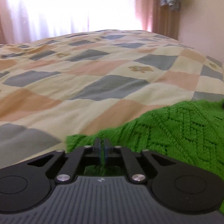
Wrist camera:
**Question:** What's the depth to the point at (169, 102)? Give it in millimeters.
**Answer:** 246 millimeters.

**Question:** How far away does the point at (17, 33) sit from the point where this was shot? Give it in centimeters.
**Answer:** 110.7 centimeters.

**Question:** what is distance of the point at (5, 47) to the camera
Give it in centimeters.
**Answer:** 64.9 centimeters.

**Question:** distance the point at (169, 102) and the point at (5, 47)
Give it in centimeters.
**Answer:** 113.2 centimeters.

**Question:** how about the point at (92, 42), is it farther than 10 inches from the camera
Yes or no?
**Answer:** Yes.

